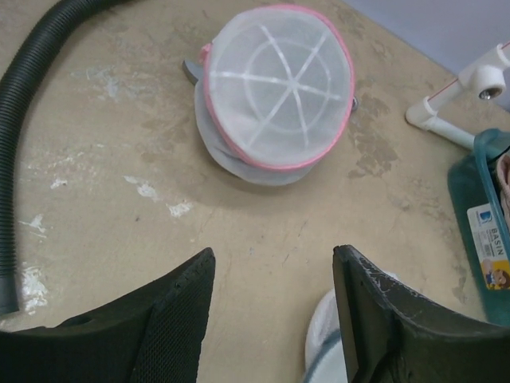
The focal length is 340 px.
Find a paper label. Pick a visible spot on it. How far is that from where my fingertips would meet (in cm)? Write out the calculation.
Where the fingertips would meet: pixel (279, 252), depth ≈ 14.8 cm
Paper label: pixel (492, 258), depth ≈ 50.2 cm
Forward = object depth − fingertip depth = 50.2 − 14.8 = 35.4 cm
Right of the fingertips ≈ 29.6 cm
Down from the fingertips ≈ 6.9 cm
Straight-line distance = √(forward² + right² + down²) = √(35.4² + 29.6² + 6.9²) = 46.7 cm
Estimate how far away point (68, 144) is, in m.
0.316
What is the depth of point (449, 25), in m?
0.648
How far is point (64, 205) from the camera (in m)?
0.300
